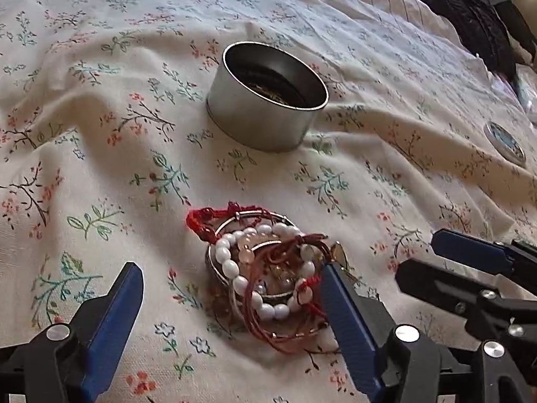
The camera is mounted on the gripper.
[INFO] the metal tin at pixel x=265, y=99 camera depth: 0.236 m
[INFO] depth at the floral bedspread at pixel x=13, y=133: 0.224 m
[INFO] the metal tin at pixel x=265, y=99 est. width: 0.087 m
